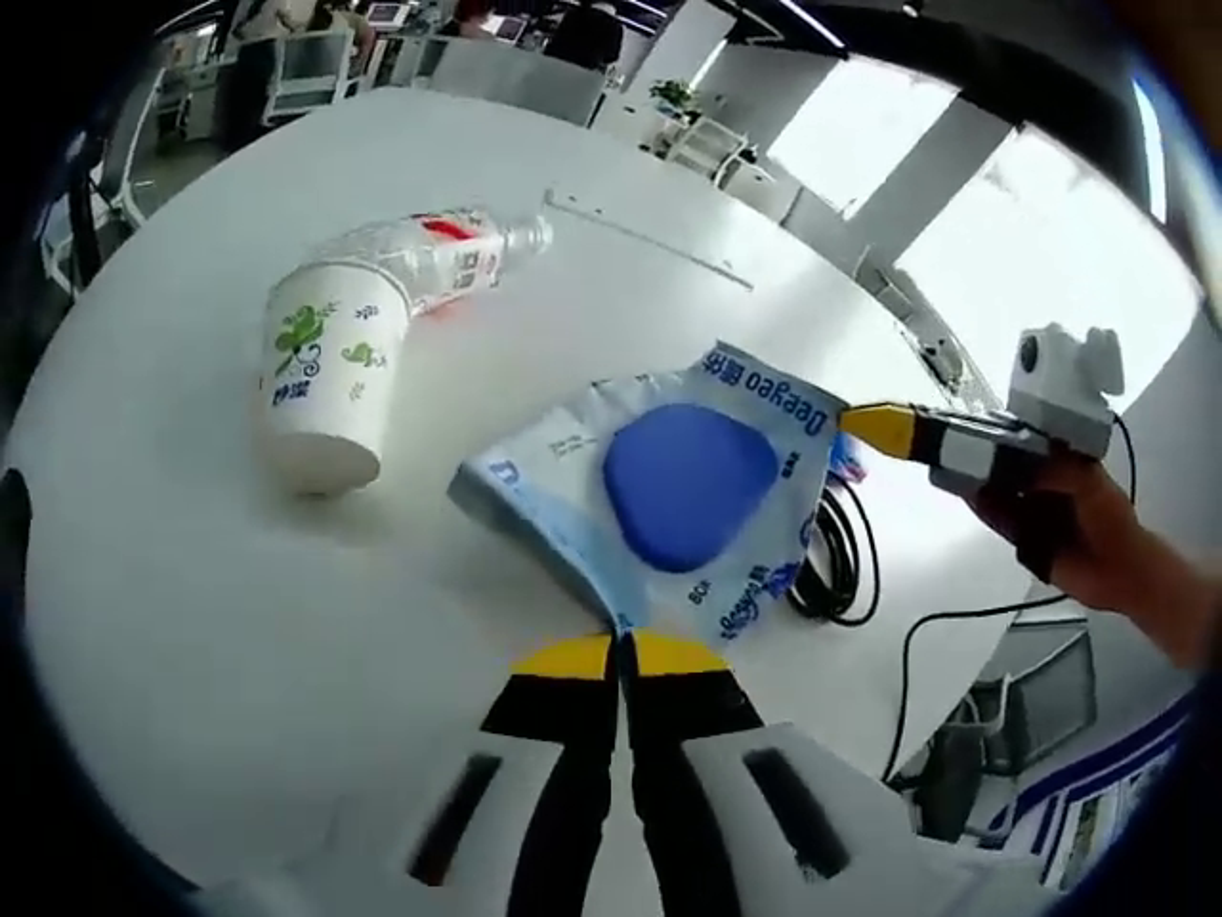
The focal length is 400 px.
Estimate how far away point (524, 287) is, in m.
0.27
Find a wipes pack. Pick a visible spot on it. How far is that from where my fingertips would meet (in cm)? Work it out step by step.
Where the fingertips would meet: pixel (615, 612), depth ≈ 12.4 cm
Wipes pack: pixel (663, 491), depth ≈ 19.3 cm
Forward = object depth - fingertip depth = 19.3 - 12.4 = 6.9 cm
Right of the fingertips ≈ 2.2 cm
Down from the fingertips ≈ -3.3 cm
Straight-line distance = √(forward² + right² + down²) = √(6.9² + 2.2² + (-3.3)²) = 8.0 cm
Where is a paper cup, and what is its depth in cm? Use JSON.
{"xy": [337, 316], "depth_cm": 11.7}
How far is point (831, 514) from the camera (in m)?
0.28
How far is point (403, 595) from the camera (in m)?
0.13
